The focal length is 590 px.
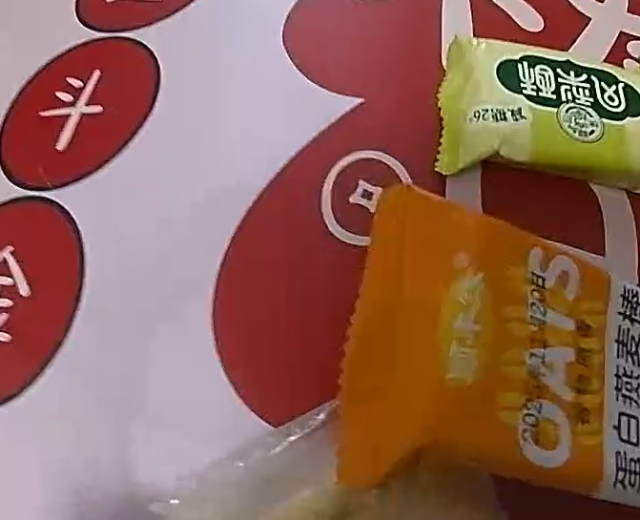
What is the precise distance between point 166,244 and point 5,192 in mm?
58

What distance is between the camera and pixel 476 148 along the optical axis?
145mm

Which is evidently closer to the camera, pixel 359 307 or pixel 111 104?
pixel 359 307

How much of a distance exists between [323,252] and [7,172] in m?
0.101

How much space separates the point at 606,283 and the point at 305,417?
0.070 metres

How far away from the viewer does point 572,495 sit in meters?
0.118

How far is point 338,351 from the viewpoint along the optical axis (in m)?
0.134

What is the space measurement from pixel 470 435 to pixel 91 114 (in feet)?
0.480

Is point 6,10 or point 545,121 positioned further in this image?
point 6,10

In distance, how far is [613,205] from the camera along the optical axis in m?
0.151

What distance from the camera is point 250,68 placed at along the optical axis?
0.173 meters

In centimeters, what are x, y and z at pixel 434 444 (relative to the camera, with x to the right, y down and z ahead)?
(1.6, 2.5, 7.9)

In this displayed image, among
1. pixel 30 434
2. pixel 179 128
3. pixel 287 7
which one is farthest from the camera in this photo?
pixel 287 7

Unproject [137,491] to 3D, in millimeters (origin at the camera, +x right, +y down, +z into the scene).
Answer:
(-42, 51, 121)

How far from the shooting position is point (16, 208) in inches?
6.11

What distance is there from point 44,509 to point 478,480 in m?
0.099

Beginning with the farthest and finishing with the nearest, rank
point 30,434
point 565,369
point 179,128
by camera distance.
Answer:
point 179,128, point 30,434, point 565,369

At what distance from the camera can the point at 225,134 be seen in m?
0.162

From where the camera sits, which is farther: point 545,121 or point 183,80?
point 183,80

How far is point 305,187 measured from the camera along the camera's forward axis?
0.153 m

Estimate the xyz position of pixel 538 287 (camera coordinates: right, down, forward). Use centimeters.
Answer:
(3.6, 0.3, 9.2)

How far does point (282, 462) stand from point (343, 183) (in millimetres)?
80

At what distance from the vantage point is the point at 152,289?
0.466 feet
